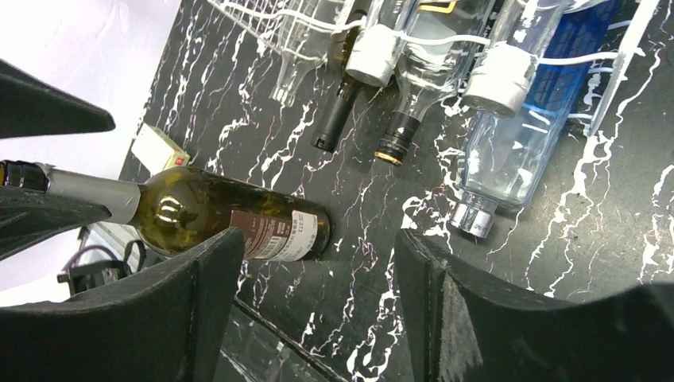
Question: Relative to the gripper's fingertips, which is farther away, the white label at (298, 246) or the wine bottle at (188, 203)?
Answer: the white label

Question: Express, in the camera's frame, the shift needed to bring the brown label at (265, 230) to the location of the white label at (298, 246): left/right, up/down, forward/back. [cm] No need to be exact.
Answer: right: 2 cm, then down: 2 cm, then forward: 4 cm

